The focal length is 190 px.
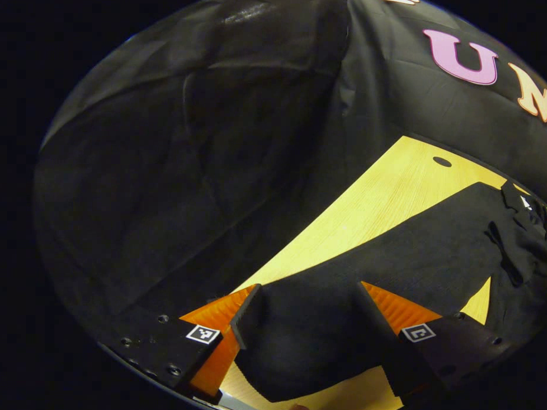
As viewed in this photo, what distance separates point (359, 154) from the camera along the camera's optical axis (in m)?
0.76

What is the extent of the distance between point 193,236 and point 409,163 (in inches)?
18.92

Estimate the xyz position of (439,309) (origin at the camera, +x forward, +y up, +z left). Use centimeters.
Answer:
(8.9, -10.7, -13.9)

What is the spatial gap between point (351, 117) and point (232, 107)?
0.58m

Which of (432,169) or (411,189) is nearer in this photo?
(411,189)

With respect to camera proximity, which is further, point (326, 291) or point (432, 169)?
point (432, 169)

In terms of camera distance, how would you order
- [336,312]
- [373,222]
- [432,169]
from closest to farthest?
[336,312] → [373,222] → [432,169]

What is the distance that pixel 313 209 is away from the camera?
0.75 meters

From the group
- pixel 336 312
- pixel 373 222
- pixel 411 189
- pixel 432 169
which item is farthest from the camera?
pixel 432 169

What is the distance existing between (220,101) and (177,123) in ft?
0.29

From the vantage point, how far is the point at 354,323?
0.352 ft

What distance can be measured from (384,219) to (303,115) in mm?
407

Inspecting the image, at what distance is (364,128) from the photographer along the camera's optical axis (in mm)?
676

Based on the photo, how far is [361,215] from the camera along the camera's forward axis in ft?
0.68

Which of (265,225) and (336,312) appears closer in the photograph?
(336,312)

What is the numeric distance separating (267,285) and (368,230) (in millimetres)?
126

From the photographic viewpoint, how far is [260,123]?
36.3cm

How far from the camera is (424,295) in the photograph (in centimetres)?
10.6

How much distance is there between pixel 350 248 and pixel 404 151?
37.4 cm

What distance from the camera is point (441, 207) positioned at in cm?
19.1

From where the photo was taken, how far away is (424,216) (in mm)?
185

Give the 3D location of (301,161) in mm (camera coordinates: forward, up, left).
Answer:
(570, 157, -86)

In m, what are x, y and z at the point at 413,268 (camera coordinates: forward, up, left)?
(0.134, -0.071, -0.132)
